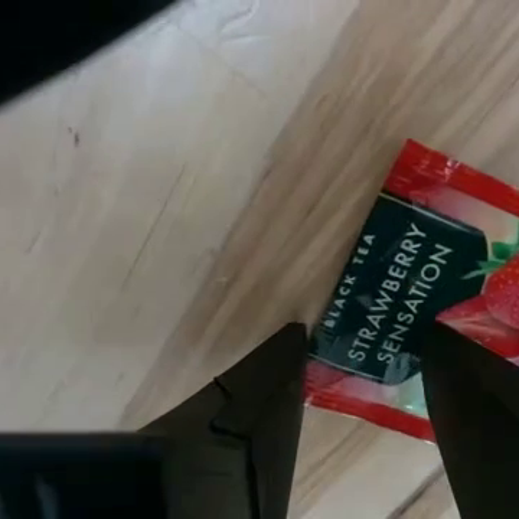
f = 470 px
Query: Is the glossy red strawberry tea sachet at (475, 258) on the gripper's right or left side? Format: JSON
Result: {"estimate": "right"}
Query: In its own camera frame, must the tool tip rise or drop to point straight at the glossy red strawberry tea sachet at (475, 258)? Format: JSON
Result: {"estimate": "up"}
